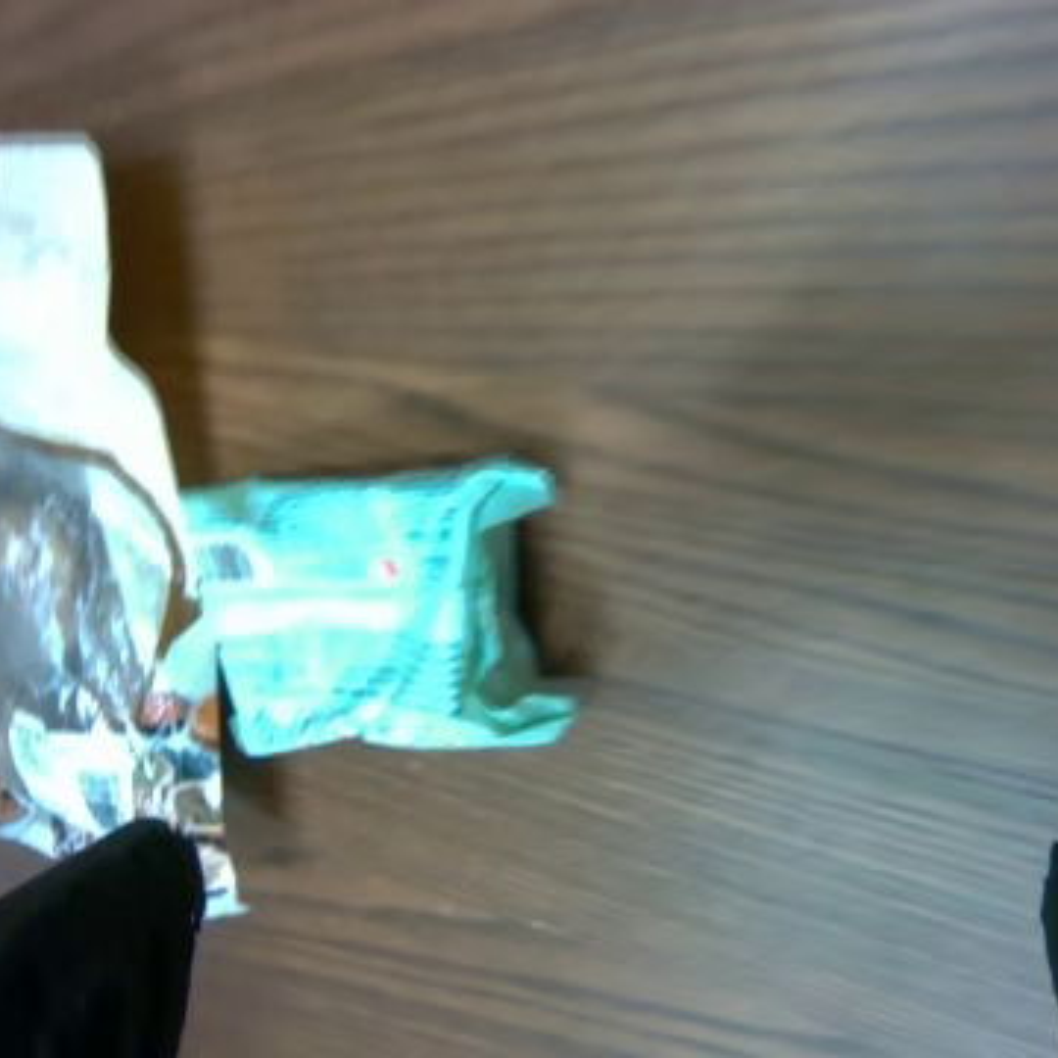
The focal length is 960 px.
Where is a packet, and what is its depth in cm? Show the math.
Position in the image: (360, 586)
Edges: (369, 482), (391, 746)
Apparent size = √((391 - 369)² + (746 - 482)²) = 265 px
Physical size ≈ 6.5 cm
Distance = focal length · physical size / apparent size = 960 · 6.5 / 265 = 23.5 cm
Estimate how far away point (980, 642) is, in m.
0.20
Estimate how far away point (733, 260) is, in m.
0.20
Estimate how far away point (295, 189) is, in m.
0.23
